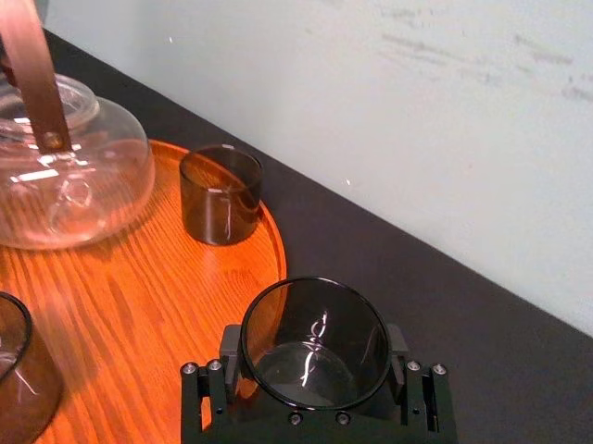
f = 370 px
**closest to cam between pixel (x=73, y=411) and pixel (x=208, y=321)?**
The closer one is pixel (x=73, y=411).

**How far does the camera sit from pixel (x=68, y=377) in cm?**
It's roughly 20.7 cm from the lens.

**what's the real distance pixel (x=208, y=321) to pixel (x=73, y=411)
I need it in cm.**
About 8.8 cm apart.

